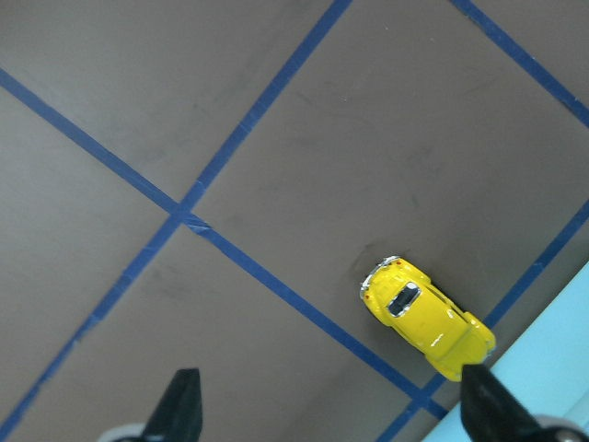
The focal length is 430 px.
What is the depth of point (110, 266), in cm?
31.7
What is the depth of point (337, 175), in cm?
31.0
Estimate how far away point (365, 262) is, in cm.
32.2
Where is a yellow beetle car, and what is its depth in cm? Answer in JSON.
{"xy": [398, 292], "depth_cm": 29.7}
